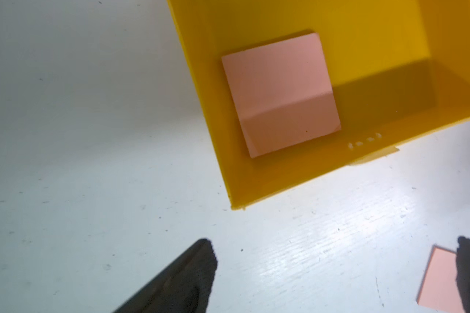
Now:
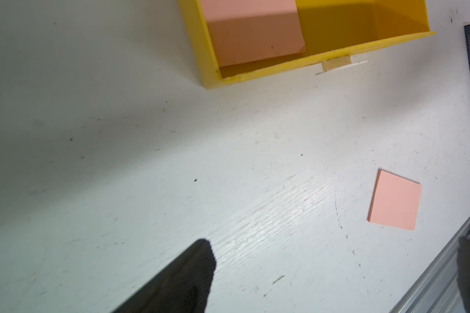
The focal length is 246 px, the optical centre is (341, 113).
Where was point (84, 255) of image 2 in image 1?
hidden
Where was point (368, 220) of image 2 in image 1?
[417, 301]
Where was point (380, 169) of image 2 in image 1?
[435, 246]
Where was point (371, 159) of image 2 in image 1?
[424, 235]
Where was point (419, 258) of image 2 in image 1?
out of view
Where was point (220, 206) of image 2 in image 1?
[261, 272]
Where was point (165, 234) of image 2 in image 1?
[220, 291]
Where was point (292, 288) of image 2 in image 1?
out of view
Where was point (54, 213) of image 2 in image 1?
[152, 268]
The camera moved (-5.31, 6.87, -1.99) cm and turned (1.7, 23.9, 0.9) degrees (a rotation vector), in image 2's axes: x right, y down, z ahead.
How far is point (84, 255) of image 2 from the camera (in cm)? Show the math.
Same point in image 1: hidden, so can't triangulate
Depth by eye ~ 13.5 cm
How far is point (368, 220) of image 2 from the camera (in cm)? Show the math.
Same point in image 1: (417, 301)
Lens distortion: small, but non-square pixels can throw off triangulation
Depth by eye ~ 25.6 cm
